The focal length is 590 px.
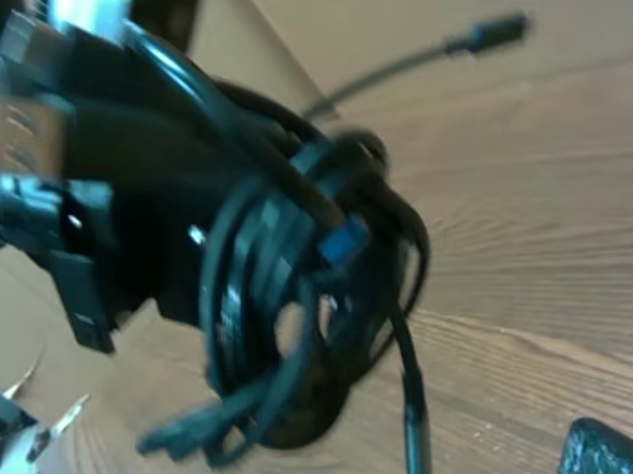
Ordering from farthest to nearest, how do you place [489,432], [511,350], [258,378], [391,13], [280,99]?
[280,99] > [391,13] > [511,350] > [489,432] > [258,378]

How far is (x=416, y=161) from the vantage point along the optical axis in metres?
0.817

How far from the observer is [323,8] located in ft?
3.025

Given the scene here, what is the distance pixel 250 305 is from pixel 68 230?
0.203ft

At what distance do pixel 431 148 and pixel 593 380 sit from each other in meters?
0.452

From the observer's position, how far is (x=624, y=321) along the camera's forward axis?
442 millimetres

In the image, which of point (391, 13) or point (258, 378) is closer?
point (258, 378)

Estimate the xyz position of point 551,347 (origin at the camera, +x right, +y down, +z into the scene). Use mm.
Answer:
(178, 84, 465)

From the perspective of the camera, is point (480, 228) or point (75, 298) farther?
point (480, 228)

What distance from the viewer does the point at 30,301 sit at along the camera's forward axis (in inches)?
35.22

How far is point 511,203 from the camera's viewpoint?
2.040 ft

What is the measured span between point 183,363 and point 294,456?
313 millimetres

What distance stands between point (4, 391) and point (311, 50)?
2.431 feet

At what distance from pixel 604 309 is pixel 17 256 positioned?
800mm

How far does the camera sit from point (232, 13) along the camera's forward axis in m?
1.031

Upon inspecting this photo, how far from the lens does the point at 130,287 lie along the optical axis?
0.189m

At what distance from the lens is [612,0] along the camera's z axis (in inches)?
25.25

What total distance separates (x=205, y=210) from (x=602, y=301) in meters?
0.385

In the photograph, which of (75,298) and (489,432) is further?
(489,432)

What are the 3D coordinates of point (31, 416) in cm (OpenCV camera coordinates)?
(-44.6, 28.1, 89.8)

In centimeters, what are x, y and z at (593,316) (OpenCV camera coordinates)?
(20.8, 6.0, 46.3)

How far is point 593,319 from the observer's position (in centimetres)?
46.0

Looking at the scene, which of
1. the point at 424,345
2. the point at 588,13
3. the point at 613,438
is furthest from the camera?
the point at 588,13
